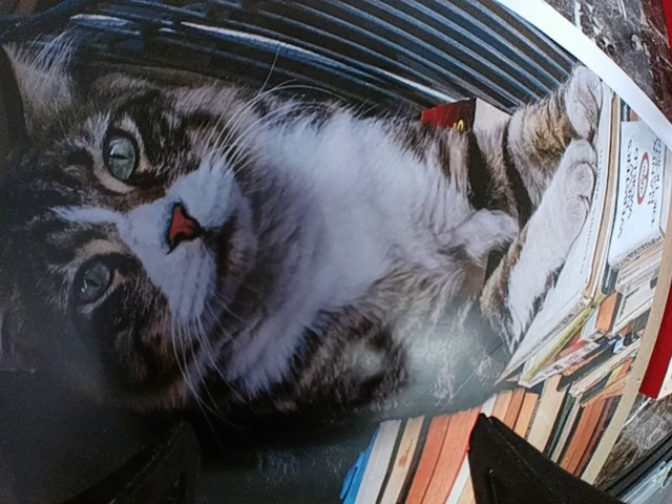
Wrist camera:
Q: Distance of the spot at pixel (55, 67) from the lens, in centimetres?
A: 7.0
Q: How much distance separates the camera from the spot at pixel (36, 251), in centimetres?
A: 7.6
Q: Is the camera more than 6 cm away from the spot at pixel (374, 244)? Yes or no?
A: Yes.
Q: How much distance separates the camera from the spot at pixel (203, 277), in centimetres?
A: 9.0
